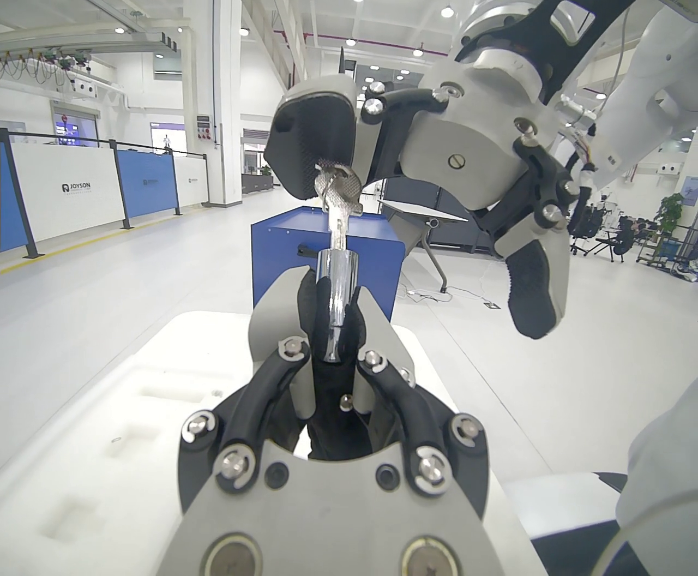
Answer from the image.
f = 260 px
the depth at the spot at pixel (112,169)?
~3.40 meters.

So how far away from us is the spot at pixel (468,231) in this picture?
~4.30 meters.

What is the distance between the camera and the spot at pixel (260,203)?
~6.60 meters.

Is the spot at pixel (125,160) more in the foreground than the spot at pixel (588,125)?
No.

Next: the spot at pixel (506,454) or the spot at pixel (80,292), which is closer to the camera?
The spot at pixel (506,454).

